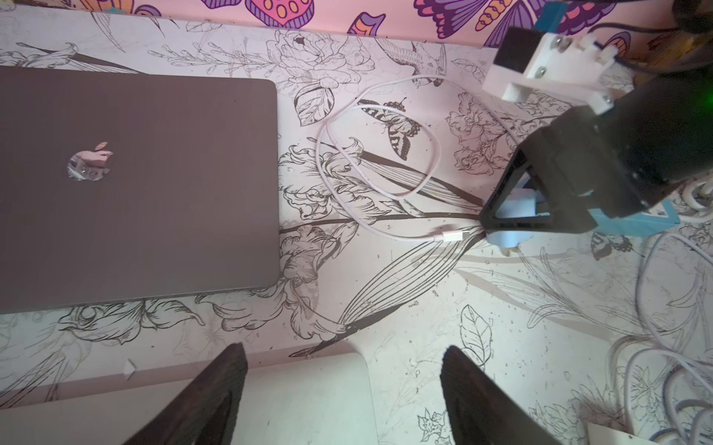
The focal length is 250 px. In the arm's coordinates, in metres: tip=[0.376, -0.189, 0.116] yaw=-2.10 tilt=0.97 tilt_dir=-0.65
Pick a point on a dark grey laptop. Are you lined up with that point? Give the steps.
Dark grey laptop: at (164, 229)
Going straight down, the gripper lands at: (323, 360)
Offset right in the image ~ -0.130 m
Offset up in the image ~ 0.086 m
Image right, in the arm's axes = (cos(yaw), sin(yaw)) = (cos(-2.10), sin(-2.10)) = (-0.505, -0.863)
Image up, in the arm's axes = (-sin(yaw), cos(yaw)) = (0.863, -0.505)
Move = offset right * image right + offset up * image up = -0.130 * (-0.505, -0.863) + 0.086 * (0.863, -0.505) = (0.140, 0.069) m
New position = tip + move = (0.376, -0.189) + (0.140, 0.069) = (0.516, -0.120) m
Length of the move = sqrt(0.140**2 + 0.069**2) = 0.156 m
Lined up (within 0.02 m)? 0.156 >= 0.02, so no
